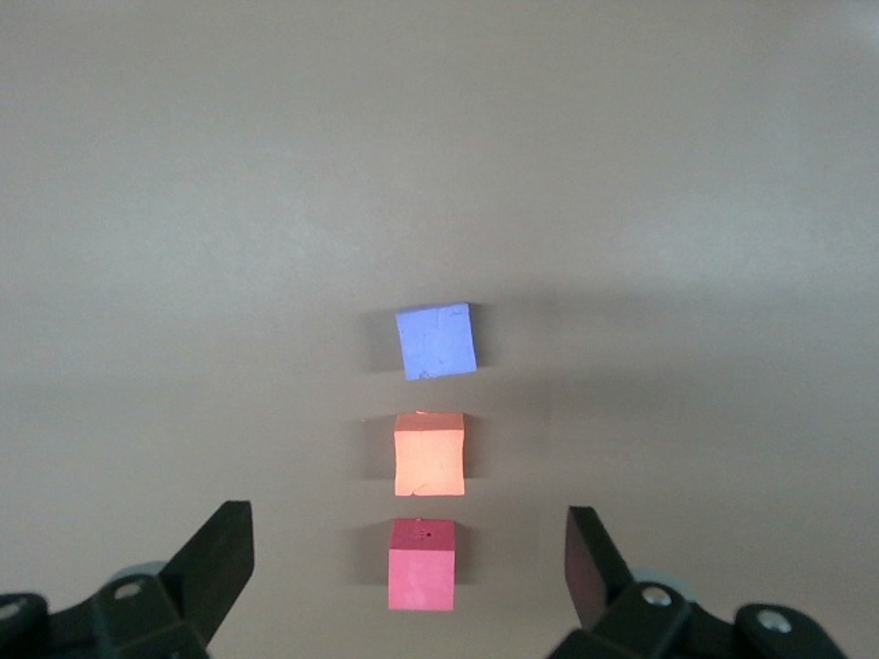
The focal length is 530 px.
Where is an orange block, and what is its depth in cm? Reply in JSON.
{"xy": [431, 456], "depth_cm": 46.5}
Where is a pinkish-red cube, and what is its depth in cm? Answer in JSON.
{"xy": [423, 564], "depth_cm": 48.0}
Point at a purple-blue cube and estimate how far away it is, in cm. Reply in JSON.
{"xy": [437, 341], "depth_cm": 45.6}
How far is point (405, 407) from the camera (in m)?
0.522
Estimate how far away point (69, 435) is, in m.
0.518
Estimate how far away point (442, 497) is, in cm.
53.3
